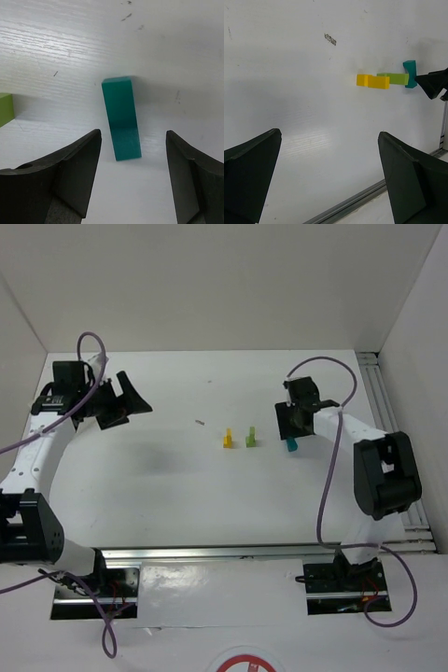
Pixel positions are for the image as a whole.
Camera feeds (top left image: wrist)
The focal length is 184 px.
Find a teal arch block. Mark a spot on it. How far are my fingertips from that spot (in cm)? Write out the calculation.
Where the fingertips would meet: pixel (132, 134), depth ≈ 14.9 cm
Teal arch block: pixel (122, 121), depth ≈ 15.7 cm
Forward = object depth - fingertip depth = 15.7 - 14.9 = 0.8 cm
Right of the fingertips ≈ -0.9 cm
Down from the fingertips ≈ -1.0 cm
Total distance = √(forward² + right² + down²) = √(0.8² + (-0.9)² + (-1.0)²) = 1.6 cm
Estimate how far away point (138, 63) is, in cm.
16.8
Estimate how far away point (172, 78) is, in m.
0.17
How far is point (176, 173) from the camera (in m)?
0.10
